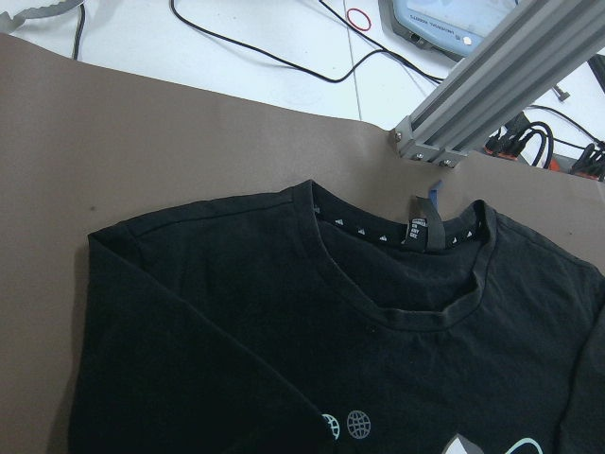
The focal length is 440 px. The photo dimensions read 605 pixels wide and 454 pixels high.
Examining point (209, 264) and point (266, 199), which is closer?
point (209, 264)

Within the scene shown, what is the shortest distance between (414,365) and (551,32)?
0.807ft

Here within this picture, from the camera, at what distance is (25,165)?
277 millimetres

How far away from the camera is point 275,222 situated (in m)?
0.325

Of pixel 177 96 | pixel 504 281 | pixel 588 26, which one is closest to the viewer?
pixel 588 26

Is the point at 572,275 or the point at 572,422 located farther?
the point at 572,275

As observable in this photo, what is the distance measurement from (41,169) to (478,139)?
1.126 ft

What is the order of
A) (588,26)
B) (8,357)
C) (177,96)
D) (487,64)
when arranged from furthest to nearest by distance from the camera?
(177,96)
(487,64)
(588,26)
(8,357)

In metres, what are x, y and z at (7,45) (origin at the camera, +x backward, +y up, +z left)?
(-0.302, 0.127, 0.205)

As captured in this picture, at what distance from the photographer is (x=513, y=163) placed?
1.577 feet

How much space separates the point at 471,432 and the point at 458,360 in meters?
0.051

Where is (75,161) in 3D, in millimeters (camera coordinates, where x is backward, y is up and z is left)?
(-291, 45, 151)

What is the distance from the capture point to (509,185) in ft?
1.517

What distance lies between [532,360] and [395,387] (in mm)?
142

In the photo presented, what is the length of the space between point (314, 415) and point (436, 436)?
9.6cm

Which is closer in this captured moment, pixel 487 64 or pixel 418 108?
pixel 487 64

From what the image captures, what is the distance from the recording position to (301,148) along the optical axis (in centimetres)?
37.2

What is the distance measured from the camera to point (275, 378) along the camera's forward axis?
11.12 inches

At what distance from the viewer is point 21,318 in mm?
243

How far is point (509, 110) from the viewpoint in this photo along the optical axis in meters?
0.352

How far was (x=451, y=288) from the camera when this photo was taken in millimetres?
367

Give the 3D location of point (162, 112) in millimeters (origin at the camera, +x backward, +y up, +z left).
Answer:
(-332, 89, 106)

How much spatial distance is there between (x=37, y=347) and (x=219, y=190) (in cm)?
15.2
